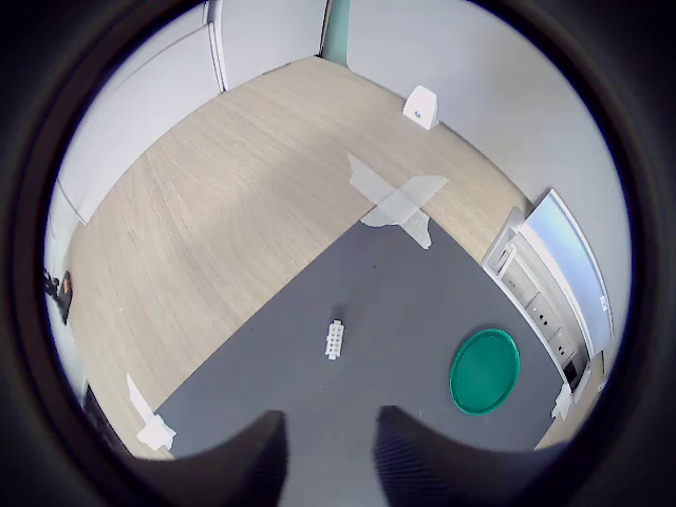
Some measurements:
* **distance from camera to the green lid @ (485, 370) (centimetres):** 22.8
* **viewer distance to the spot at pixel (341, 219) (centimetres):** 27.8
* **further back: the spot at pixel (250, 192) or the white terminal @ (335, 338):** spot at pixel (250, 192)
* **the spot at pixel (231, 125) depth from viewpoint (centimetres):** 32.6
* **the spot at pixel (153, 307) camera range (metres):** 0.240
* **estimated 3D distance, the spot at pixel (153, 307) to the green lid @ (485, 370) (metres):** 0.332
